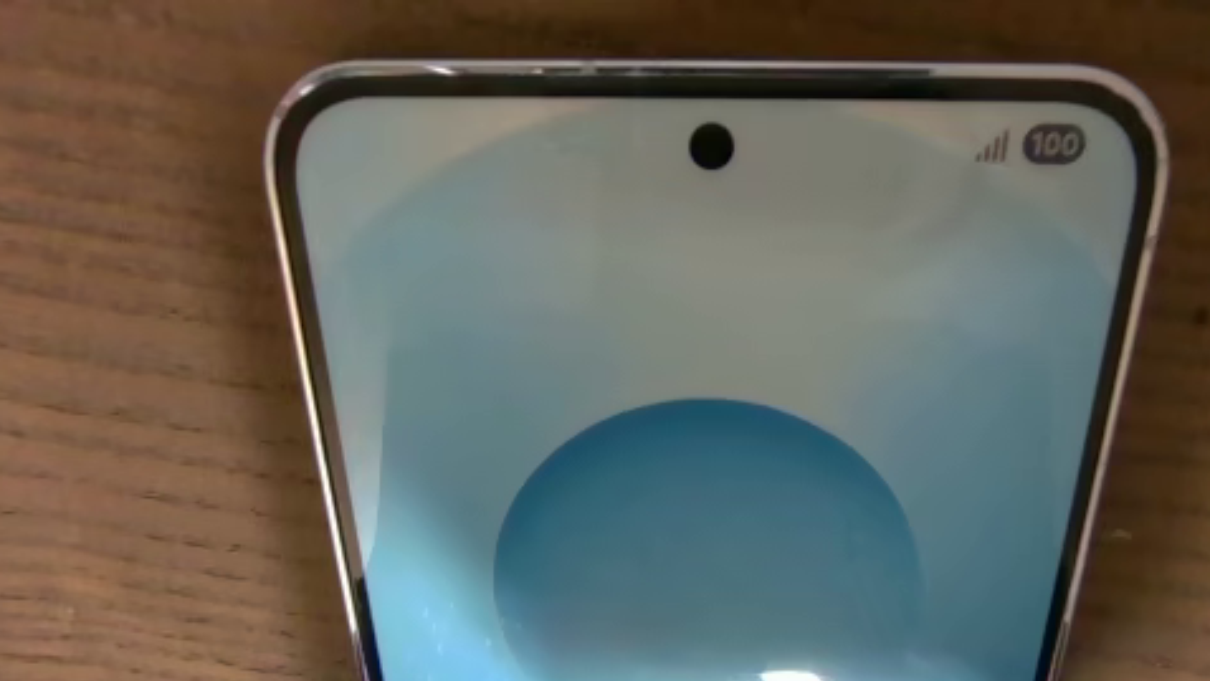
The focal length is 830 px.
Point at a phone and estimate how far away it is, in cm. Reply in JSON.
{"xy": [717, 302], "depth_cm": 6.7}
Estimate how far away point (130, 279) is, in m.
0.074
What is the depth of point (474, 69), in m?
0.066
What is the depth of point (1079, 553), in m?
0.078
